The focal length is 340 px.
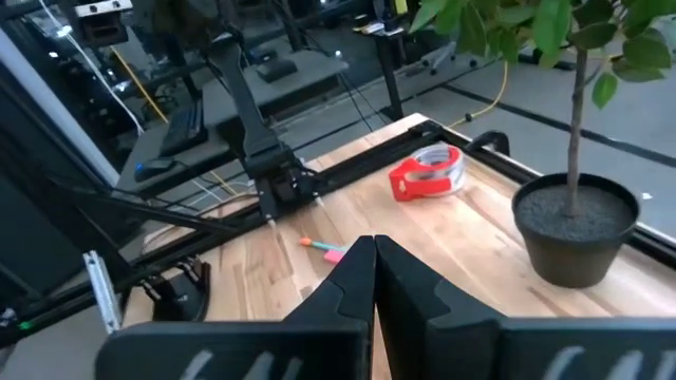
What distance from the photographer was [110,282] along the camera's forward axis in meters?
0.634

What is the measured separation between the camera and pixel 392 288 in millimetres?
78

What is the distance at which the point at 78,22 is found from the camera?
0.316 meters

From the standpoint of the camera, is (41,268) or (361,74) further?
(361,74)

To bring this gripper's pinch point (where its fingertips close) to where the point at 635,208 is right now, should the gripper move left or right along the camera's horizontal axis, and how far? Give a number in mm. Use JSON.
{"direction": "right", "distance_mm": 297}

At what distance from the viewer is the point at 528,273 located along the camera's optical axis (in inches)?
17.37

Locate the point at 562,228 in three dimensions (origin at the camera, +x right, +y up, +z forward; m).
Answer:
(0.243, -0.043, 0.377)

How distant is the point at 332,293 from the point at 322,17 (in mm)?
3550

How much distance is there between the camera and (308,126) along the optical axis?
357.0 centimetres

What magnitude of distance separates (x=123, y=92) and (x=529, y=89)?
3704 mm

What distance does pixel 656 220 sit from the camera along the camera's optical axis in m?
1.518

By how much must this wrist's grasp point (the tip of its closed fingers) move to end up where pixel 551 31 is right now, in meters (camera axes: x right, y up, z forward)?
(0.137, 0.131, 0.131)

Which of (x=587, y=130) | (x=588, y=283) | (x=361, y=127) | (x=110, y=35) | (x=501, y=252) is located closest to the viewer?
(x=110, y=35)

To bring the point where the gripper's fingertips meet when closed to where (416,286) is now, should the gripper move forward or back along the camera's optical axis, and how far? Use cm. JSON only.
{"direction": "back", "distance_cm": 3.9}

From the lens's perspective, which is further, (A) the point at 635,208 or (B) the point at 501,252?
(B) the point at 501,252

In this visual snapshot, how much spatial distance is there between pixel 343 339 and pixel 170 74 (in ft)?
12.392

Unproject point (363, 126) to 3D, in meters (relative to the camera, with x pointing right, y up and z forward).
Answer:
(0.181, 0.593, 3.166)

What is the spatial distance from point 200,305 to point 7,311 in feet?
1.430

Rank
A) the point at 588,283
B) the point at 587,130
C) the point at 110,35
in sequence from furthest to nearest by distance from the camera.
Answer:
the point at 587,130 > the point at 588,283 > the point at 110,35

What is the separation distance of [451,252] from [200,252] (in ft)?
1.632

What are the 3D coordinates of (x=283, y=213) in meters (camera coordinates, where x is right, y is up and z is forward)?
(-0.128, -0.050, 0.721)

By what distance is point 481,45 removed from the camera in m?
0.263

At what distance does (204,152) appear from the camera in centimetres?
103.3

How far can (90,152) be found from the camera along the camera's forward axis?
116.96 inches

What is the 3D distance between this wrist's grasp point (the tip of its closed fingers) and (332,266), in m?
0.467

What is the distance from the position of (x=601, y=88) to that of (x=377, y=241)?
0.982 feet

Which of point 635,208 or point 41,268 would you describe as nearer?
point 635,208
